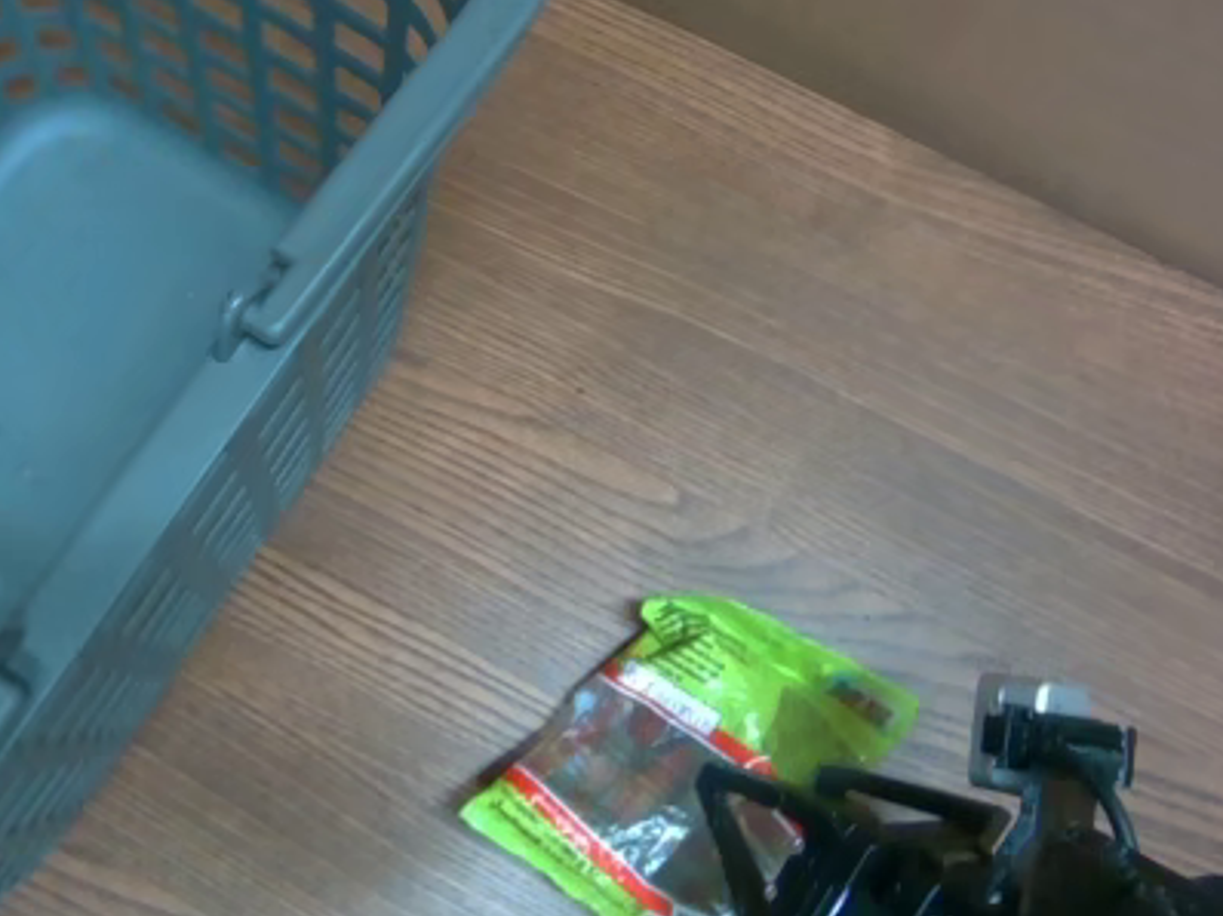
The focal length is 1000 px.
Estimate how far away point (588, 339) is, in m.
0.53
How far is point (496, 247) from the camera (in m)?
0.54
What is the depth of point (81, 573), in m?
0.21
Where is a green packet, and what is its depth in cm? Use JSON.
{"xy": [717, 690], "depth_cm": 44.8}
